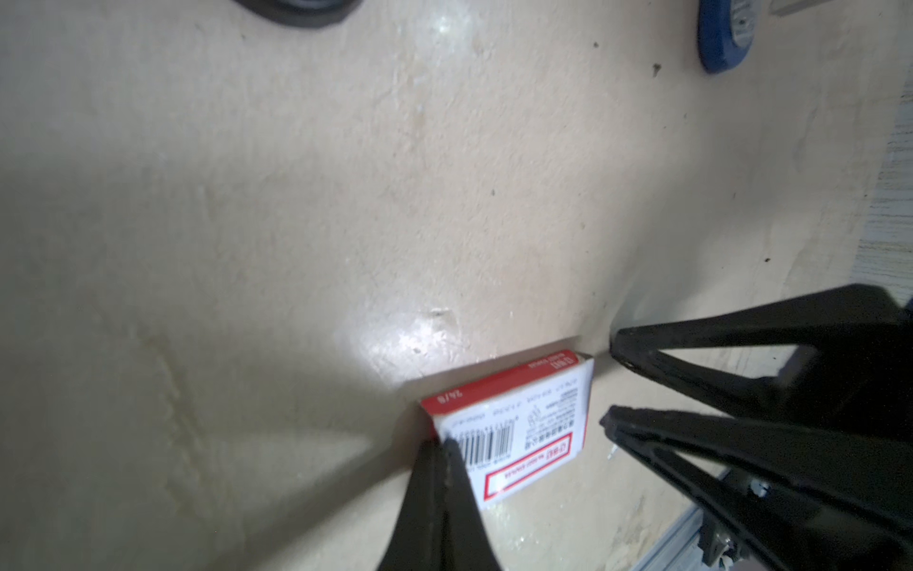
<question>which direction should the robot hand go, and how much, to face the box seen at (515,417) straight on
In metres, please. Round it.</question>
<answer>0.03 m to the right and 0.00 m up</answer>
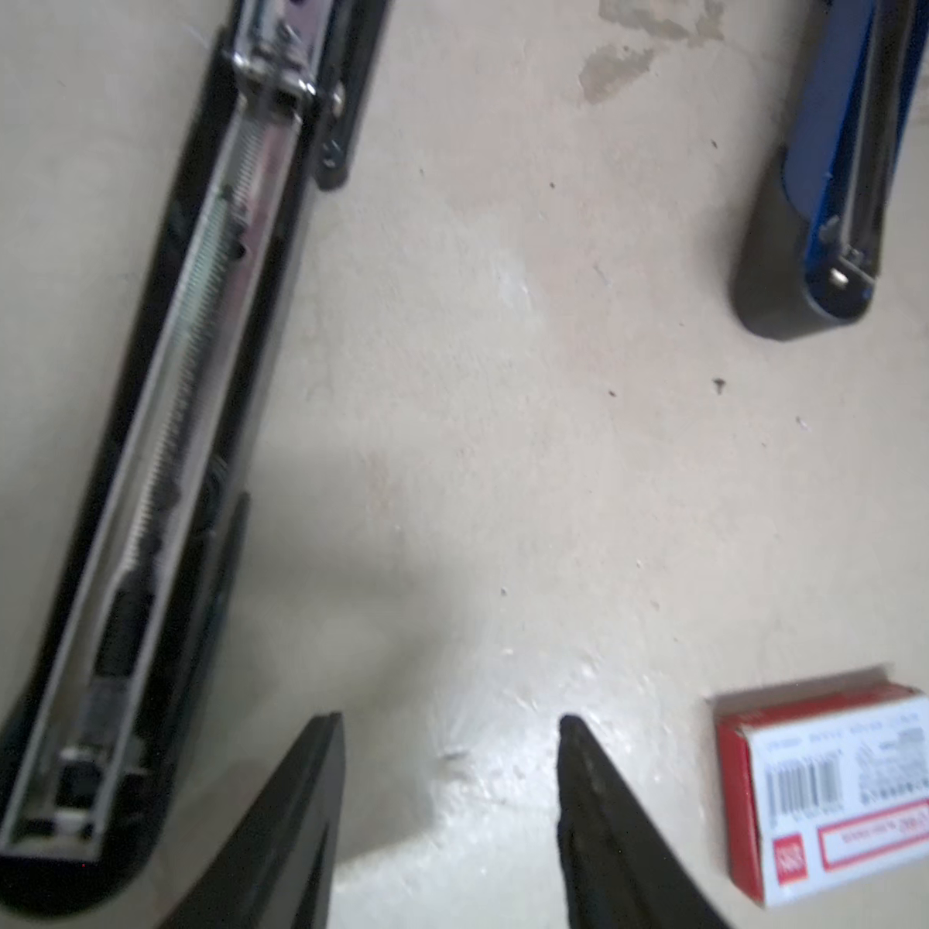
<question>which direction should the robot hand go, and how much, to face the box seen at (834,788) straight on
In metres, please. Round it.</question>
<answer>0.11 m to the right and 0.05 m down</answer>
